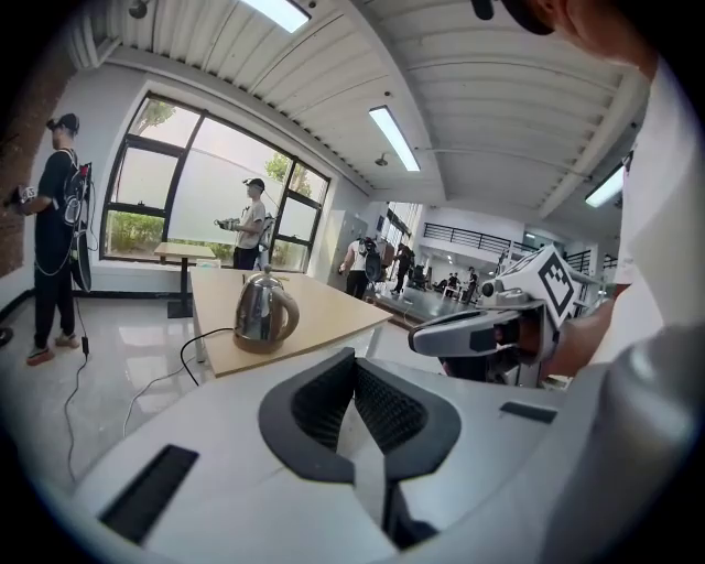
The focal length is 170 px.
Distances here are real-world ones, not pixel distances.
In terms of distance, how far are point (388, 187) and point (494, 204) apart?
7.831ft

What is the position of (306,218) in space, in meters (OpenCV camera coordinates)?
(-0.940, -1.238, 3.197)

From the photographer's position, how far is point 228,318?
498 millimetres

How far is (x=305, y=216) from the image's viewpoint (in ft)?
10.398

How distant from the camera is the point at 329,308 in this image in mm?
899

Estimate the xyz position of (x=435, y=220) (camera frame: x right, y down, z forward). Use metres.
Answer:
(3.094, -2.205, 5.678)

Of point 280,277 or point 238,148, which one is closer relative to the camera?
point 280,277

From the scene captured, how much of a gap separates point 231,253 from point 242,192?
0.994 meters

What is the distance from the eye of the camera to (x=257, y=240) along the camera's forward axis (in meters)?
1.798

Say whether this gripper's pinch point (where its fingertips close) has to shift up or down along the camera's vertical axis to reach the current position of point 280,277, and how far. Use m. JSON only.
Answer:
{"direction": "up", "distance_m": 0.073}

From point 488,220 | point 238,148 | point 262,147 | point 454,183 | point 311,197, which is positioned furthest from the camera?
point 488,220

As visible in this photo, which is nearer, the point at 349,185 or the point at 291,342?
the point at 291,342

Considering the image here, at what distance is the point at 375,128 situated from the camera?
181.8 centimetres

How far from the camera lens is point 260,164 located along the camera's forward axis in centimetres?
216.9

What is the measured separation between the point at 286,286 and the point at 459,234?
20.099ft

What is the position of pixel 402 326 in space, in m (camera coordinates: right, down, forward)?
(0.957, 0.914, 3.080)

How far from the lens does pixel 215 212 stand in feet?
6.281

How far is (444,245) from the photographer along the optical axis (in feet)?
18.112

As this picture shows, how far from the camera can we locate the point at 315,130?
6.861 feet

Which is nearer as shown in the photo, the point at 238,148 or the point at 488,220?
the point at 238,148

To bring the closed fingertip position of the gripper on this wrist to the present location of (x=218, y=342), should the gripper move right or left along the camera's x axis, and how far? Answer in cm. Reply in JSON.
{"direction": "left", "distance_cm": 38.3}

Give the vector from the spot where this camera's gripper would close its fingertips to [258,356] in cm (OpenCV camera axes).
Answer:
(-26.5, 15.6, 28.2)

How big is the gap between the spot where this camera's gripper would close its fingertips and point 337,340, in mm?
548

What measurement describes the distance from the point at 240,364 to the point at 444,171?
11.018 feet

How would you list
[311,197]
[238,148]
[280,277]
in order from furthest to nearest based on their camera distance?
[311,197]
[238,148]
[280,277]

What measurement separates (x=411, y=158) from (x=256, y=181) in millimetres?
1948

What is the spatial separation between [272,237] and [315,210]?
110.8cm
